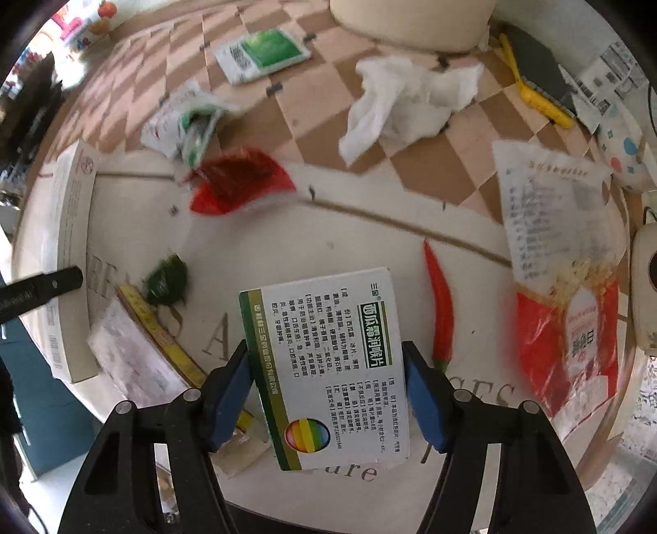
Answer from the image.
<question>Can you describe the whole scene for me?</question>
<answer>A black gripper with blue pads reaches over a cluttered table, with a white and green printed box between its jaws. Around it are a red chili pepper, crumpled tissue, and assorted packets and wrappers. The table has a pale covering with printed lettering, and a brown checked pattern toward the back.</answer>
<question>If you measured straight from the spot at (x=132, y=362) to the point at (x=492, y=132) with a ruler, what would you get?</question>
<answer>246 millimeters</answer>
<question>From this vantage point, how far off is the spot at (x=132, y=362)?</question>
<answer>103 millimeters</answer>
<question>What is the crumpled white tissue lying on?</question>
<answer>The brown checked table covering</answer>
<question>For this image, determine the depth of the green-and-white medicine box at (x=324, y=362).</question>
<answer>92 millimeters</answer>
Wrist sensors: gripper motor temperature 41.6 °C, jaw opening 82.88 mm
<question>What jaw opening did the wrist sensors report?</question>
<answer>82.88 mm</answer>
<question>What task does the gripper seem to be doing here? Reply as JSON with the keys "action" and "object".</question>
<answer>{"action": "gripping or picking up", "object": "white and green printed box"}</answer>
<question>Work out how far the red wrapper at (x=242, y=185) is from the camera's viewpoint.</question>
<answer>109 millimeters</answer>
